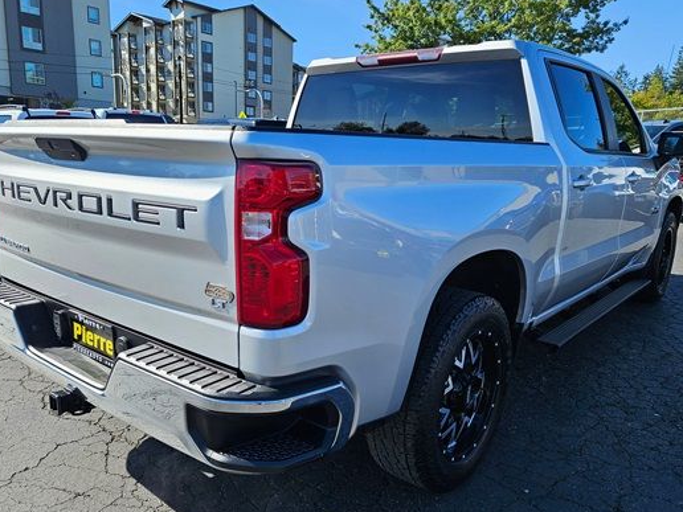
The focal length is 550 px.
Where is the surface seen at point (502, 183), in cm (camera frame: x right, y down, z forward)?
(73, -33, 256)

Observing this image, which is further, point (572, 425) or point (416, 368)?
point (572, 425)

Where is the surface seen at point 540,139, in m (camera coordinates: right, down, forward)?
(1.07, -0.63, 3.05)

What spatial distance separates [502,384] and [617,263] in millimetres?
2177

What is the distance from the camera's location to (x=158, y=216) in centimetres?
185

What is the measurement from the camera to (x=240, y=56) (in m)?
71.2

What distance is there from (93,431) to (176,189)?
6.09 ft

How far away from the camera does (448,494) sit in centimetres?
254

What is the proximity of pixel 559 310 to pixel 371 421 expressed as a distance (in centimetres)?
209

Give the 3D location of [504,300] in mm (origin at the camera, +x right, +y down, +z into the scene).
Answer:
(895, 249, 3069)

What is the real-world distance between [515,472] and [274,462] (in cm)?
151

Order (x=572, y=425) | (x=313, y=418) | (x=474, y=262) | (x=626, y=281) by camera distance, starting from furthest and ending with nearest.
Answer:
(x=626, y=281) → (x=572, y=425) → (x=474, y=262) → (x=313, y=418)

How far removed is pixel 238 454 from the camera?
1.76 m

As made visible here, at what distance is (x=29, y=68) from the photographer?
47.7m

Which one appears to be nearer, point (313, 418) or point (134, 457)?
point (313, 418)

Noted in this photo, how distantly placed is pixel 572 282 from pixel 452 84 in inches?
58.0

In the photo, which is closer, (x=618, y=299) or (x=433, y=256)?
(x=433, y=256)

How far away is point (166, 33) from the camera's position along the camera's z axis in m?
69.1

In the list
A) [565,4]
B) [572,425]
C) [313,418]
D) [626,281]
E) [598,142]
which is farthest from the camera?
[565,4]

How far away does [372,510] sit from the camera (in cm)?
240

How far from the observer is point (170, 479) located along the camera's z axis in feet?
8.44

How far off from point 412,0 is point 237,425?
26.2 meters

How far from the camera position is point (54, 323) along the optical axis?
2.54 metres
